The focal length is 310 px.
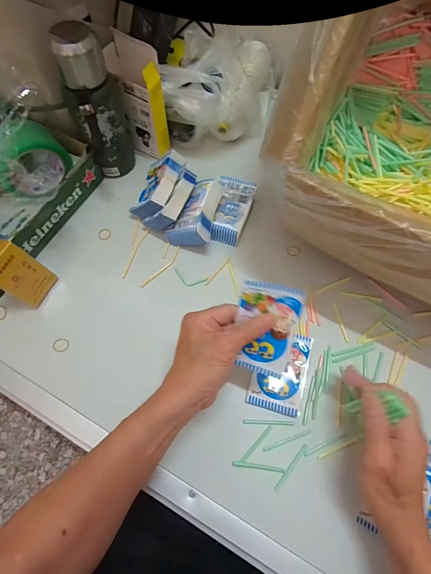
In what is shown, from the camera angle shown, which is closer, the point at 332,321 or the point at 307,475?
the point at 307,475

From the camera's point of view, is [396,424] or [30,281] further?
[30,281]

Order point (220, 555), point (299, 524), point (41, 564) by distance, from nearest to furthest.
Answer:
point (41, 564), point (299, 524), point (220, 555)

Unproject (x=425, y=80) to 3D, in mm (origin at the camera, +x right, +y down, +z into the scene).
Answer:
(282, -278, 416)

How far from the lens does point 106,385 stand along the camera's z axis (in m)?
0.506

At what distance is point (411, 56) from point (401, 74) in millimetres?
23

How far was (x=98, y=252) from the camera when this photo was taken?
1.637ft

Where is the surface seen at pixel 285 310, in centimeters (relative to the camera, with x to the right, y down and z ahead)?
(7.4, 2.5, 33.0)

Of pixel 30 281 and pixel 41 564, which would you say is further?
pixel 30 281

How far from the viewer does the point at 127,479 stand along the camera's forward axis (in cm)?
28.6

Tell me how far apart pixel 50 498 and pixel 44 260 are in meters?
0.327

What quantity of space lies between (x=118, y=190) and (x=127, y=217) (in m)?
0.058

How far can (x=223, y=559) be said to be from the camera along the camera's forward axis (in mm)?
403

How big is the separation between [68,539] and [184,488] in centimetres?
13.8

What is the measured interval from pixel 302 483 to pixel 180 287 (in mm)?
342

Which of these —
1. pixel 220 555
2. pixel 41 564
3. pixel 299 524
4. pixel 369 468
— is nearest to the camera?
pixel 41 564

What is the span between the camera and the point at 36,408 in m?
0.456

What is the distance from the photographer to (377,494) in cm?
29.6

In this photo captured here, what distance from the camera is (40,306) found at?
462 mm

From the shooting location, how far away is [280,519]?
1.190 ft

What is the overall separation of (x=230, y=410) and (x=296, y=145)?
319mm

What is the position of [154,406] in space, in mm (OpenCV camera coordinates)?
(-58, 115, 298)

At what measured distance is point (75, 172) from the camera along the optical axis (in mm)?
475
